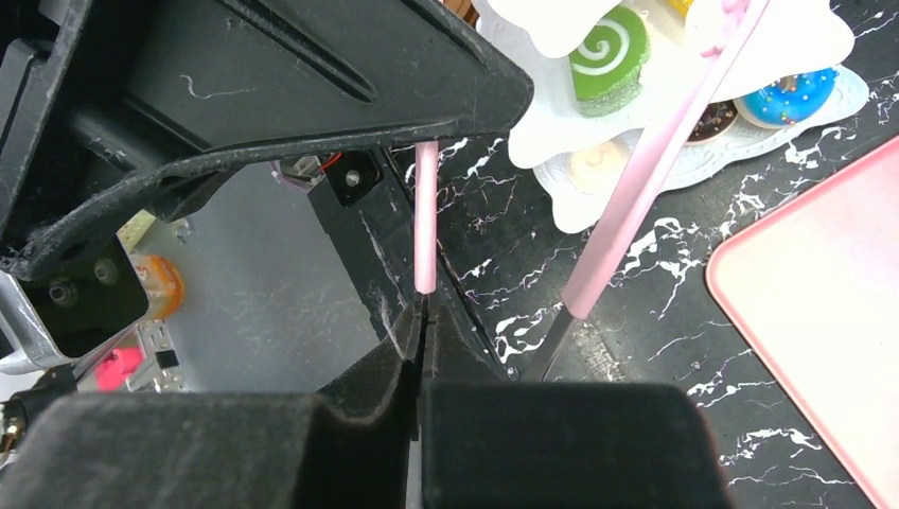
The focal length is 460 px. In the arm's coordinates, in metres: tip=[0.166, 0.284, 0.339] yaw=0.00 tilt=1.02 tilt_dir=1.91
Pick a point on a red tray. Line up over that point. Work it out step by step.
Red tray: pixel (804, 273)
Where the gripper would land: (602, 294)
Offset right in the picture ~ 0.156 m
Offset up in the picture ~ 0.017 m
Picture right, in the arm's axes = (cos(yaw), sin(yaw)) = (cos(0.00), sin(0.00)) = (1.000, 0.000)
Picture up, in the arm's axes = (-sin(yaw), cos(yaw)) = (0.000, 1.000)
Move = offset right * picture right + offset up * picture up = 0.156 * (1.000, 0.000) + 0.017 * (0.000, 1.000) = (0.156, 0.017) m
Target = tip + move = (0.166, 0.284) + (0.156, 0.017) = (0.322, 0.301) m
Distance to move = sqrt(0.156**2 + 0.017**2) = 0.157 m
Lined up already (within 0.02 m)? 0.157 >= 0.02, so no
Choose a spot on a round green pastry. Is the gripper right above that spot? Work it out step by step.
Round green pastry: pixel (610, 55)
Where the gripper would land: (602, 294)
Offset right in the picture ~ 0.038 m
Offset up in the picture ~ 0.146 m
Picture right, in the arm's axes = (cos(yaw), sin(yaw)) = (cos(0.00), sin(0.00)) = (1.000, 0.000)
Picture up, in the arm's axes = (-sin(yaw), cos(yaw)) = (0.000, 1.000)
Move = offset right * picture right + offset up * picture up = 0.038 * (1.000, 0.000) + 0.146 * (0.000, 1.000) = (0.038, 0.146) m
Target = tip + move = (0.166, 0.284) + (0.038, 0.146) = (0.204, 0.430) m
Distance to move = sqrt(0.038**2 + 0.146**2) = 0.151 m
Lined up (within 0.02 m)? 0.151 >= 0.02, so no
